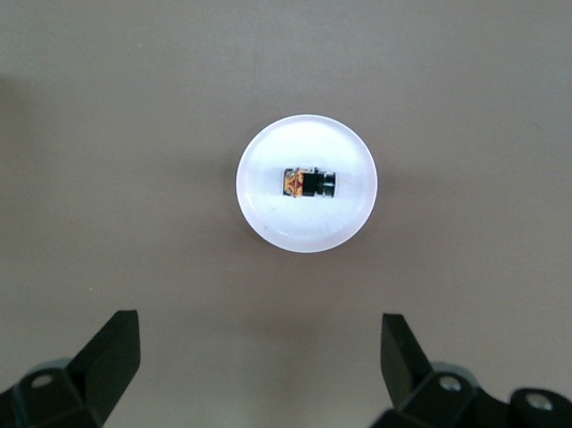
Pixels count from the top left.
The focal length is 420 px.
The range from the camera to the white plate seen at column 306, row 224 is 569 mm.
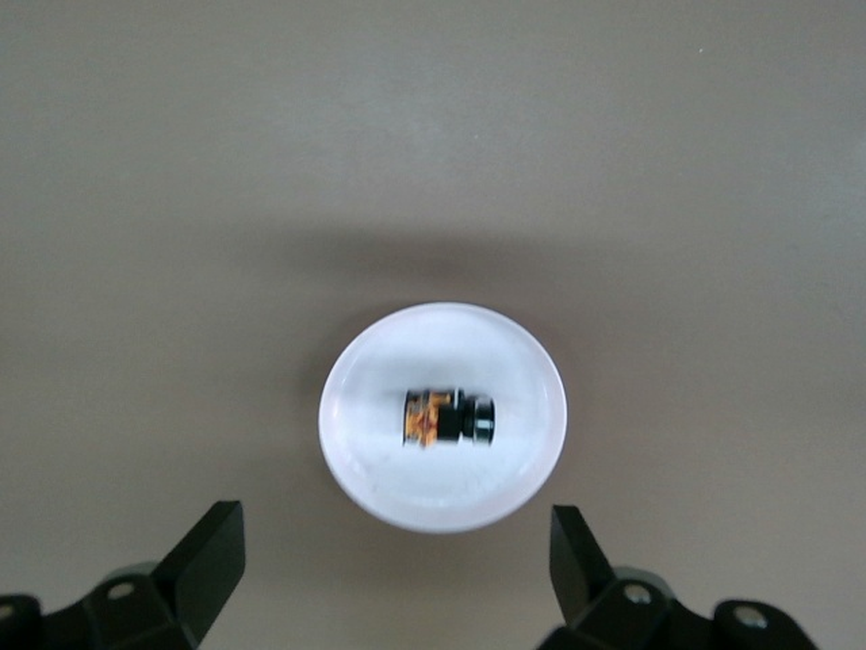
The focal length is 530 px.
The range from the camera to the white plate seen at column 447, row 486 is 422 mm.
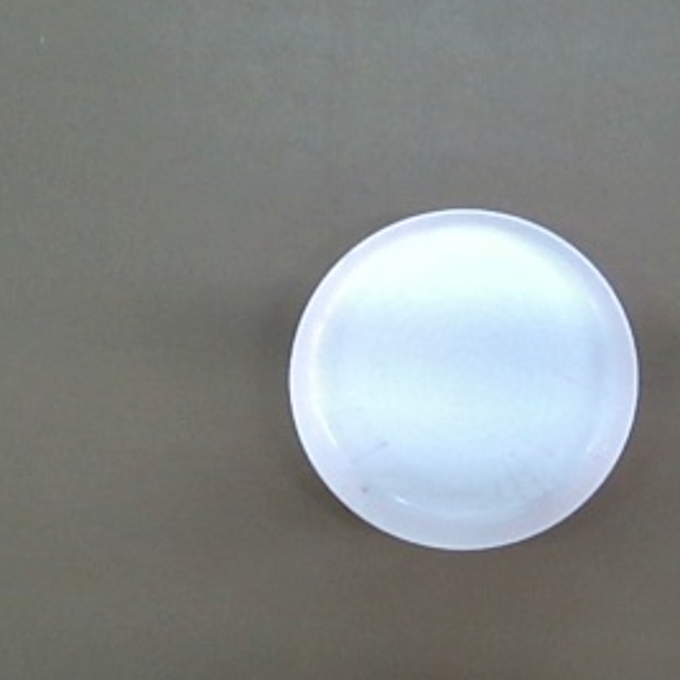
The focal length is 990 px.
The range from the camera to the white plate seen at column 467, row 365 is 537 mm.
